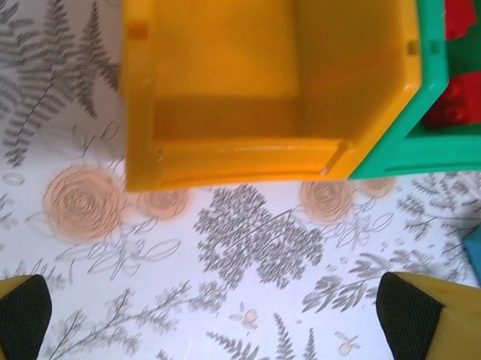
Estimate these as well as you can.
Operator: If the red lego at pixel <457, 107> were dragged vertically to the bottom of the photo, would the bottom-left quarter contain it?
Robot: no
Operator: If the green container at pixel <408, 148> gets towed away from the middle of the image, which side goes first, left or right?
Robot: right
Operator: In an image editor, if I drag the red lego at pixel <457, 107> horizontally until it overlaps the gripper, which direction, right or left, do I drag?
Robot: left
